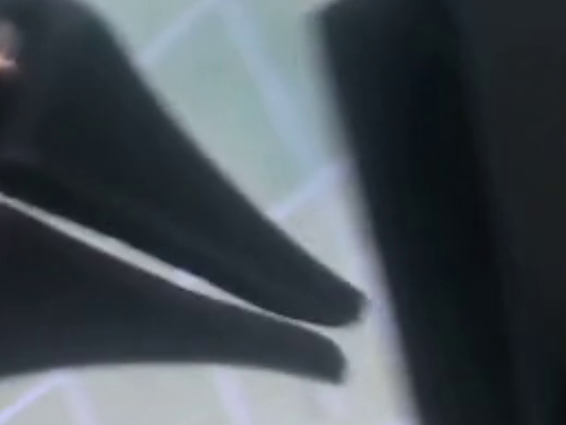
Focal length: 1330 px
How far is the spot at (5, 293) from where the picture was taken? 6.9 inches.
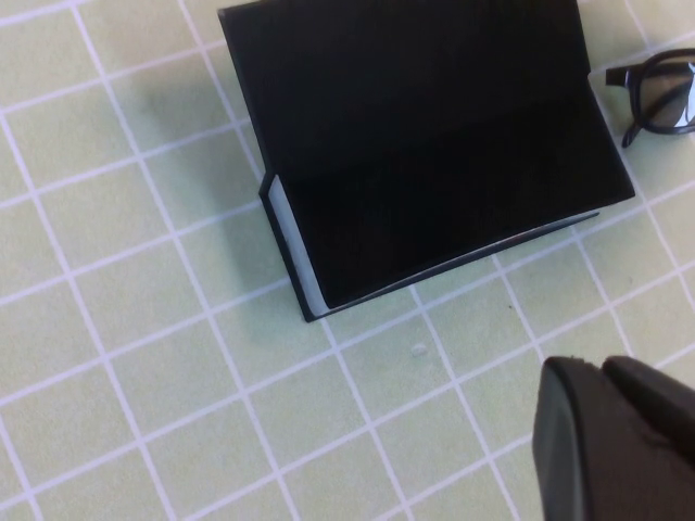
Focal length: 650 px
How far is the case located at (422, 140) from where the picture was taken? 11.5 inches.
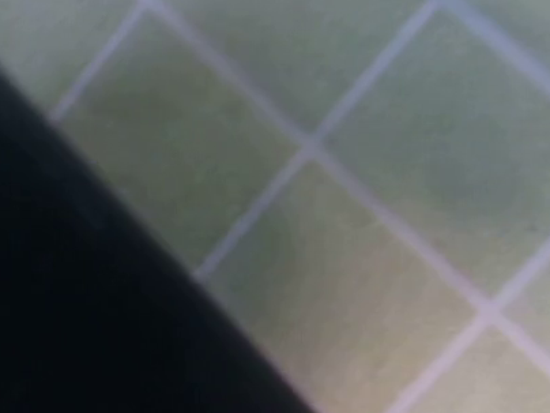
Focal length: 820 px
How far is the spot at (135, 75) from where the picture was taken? 7.8 inches.
